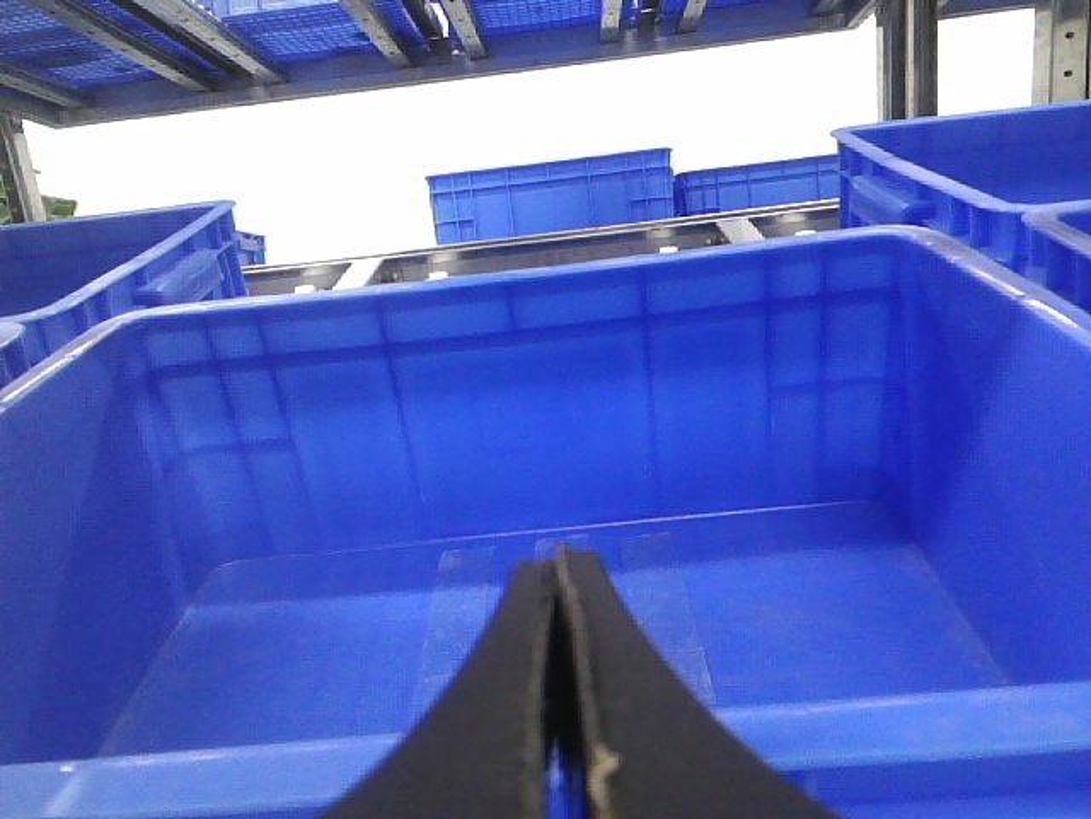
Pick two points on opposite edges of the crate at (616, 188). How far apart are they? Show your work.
Physical size ≈ 37.7 cm
Opposite edges: (433, 210), (672, 182)
Apparent size = √((672 - 433)² + (210 - 182)²) = 241 px
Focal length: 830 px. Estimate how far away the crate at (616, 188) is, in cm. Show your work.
Distance = focal length × physical size / apparent size = 830 × 37.7 / 241 = 129.8 cm
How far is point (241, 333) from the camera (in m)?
0.43
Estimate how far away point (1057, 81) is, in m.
1.61
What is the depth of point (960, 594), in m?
0.39
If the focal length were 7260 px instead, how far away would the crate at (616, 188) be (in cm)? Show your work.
Distance = focal length × physical size / apparent size = 7260 × 37.7 / 241 = 1135.7 cm
